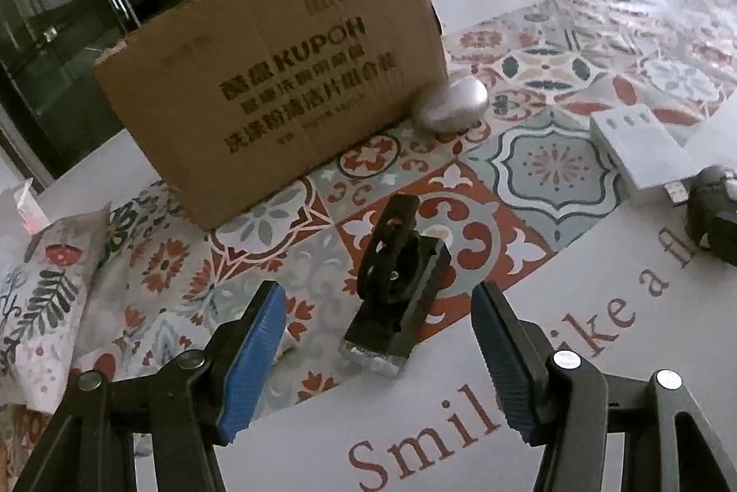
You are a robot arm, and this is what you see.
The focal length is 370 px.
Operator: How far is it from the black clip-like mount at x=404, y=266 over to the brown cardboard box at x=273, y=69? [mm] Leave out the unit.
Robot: 148
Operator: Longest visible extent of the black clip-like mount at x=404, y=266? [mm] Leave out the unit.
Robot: 64
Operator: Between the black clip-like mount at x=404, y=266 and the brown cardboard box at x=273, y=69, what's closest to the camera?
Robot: black clip-like mount
